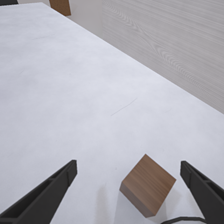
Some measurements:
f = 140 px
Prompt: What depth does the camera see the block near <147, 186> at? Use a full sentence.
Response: From the lens, the block near <147, 186> is about 12 cm away.

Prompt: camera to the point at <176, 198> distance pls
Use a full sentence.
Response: Relative to the camera, the point at <176, 198> sits at a depth of 15 cm.

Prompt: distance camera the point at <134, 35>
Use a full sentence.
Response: In camera coordinates, the point at <134, 35> has a depth of 68 cm.

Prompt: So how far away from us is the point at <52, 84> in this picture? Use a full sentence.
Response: The point at <52, 84> lies at roughly 27 cm from the camera.

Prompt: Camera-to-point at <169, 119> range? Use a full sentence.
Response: From where the picture was taken, the point at <169, 119> is about 22 cm away.

